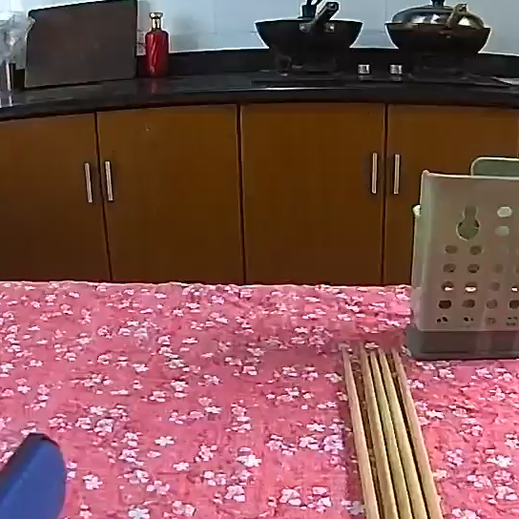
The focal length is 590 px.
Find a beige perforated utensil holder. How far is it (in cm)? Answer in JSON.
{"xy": [497, 262], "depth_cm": 40.5}
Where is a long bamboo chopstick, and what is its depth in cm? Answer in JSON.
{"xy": [360, 439], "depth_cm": 33.7}
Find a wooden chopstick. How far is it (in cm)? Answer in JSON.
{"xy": [386, 375], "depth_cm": 40.8}
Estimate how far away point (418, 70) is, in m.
1.61
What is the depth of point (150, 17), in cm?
182.4
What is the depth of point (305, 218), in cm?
154.1
